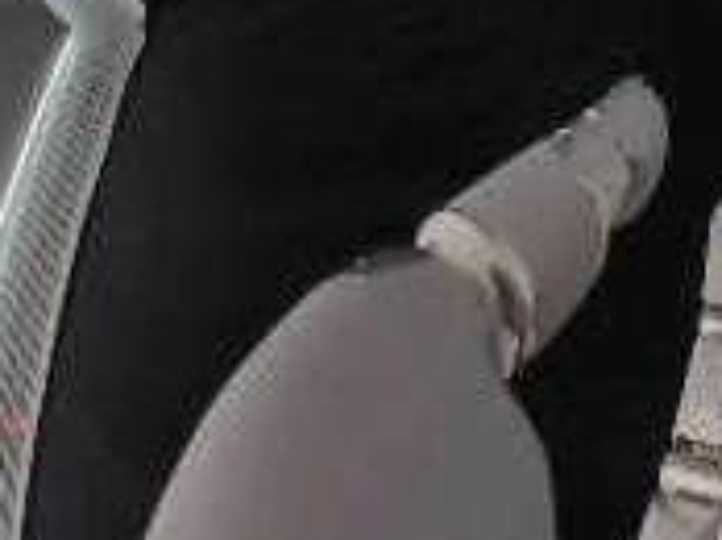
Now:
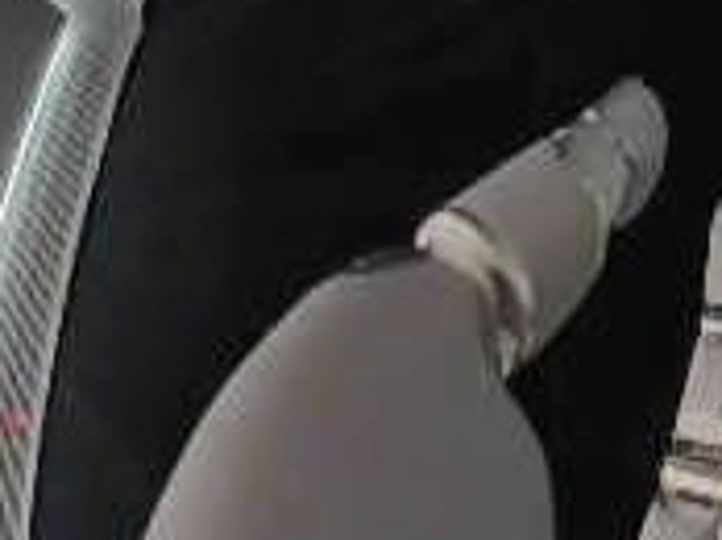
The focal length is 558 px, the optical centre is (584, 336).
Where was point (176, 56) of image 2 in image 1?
[178, 70]
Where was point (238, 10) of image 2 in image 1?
[240, 27]
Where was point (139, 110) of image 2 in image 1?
[139, 121]
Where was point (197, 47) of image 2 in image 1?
[198, 62]
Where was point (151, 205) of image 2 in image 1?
[151, 216]
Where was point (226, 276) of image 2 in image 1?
[225, 287]
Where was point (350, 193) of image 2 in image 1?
[349, 210]
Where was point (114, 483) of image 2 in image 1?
[108, 489]
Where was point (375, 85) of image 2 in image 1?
[375, 105]
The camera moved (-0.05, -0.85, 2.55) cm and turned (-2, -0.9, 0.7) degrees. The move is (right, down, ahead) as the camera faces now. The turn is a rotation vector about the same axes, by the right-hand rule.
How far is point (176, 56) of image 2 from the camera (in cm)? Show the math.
In image 1: (178, 70)
Lens distortion: too large to triangulate
Estimated depth ~ 119.4 cm
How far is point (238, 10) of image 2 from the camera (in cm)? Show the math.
In image 1: (240, 27)
Lens distortion: too large to triangulate
Estimated depth ~ 112.4 cm
